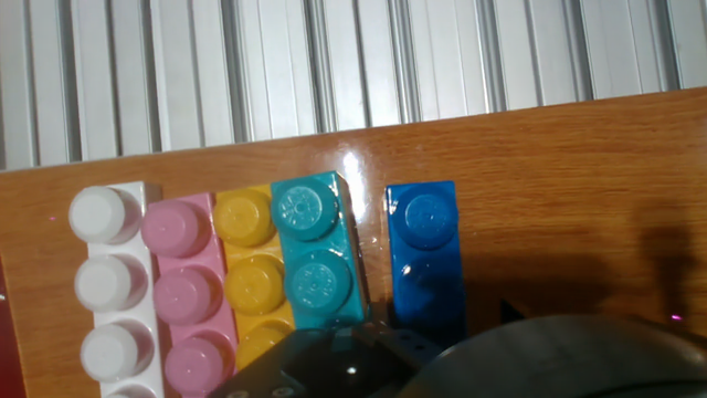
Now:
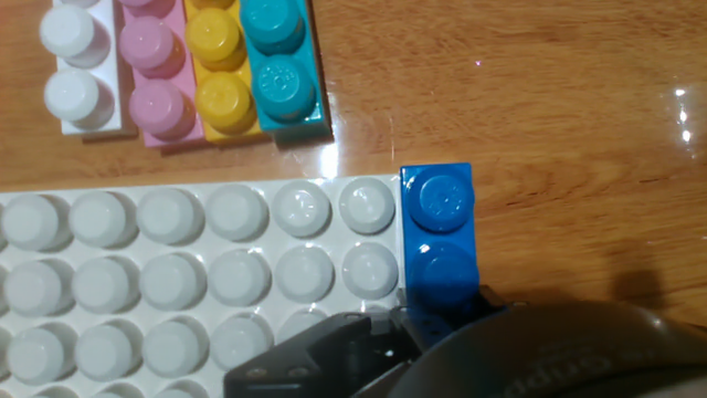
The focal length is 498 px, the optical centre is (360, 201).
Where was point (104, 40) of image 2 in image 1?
[148, 351]
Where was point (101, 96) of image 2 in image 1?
out of view
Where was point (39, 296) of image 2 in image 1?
out of view
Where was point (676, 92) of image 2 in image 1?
out of view
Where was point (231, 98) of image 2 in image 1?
out of view
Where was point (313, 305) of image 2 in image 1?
out of view
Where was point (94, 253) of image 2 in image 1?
out of view
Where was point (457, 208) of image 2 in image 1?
moved
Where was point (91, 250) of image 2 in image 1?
out of view
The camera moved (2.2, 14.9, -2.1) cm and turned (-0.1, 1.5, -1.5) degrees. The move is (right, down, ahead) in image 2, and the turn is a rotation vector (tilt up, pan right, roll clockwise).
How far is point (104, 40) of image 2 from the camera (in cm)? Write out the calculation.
In image 1: (148, 351)
Lens distortion: small
Corrected for the turn = (148, 351) rotated by (0.1, -1.5, 1.5) degrees = (129, 346)
Parallax in y = 346 − 40 = 306 px
Pixels from centre = 346 − 201 = 145 px
Depth = (focal length × move down − pixels from centre × move ahead) ÷ parallax = (498 × 14.9 − 145 × (-2.1)) ÷ 306 = (7420.2 − (-304.5)) ÷ 306 = 7724.7 ÷ 306 = 25.2 cm
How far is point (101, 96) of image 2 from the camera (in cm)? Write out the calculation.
In image 1: out of view, so can't triangulate
Depth by eye ≈ 24.6 cm
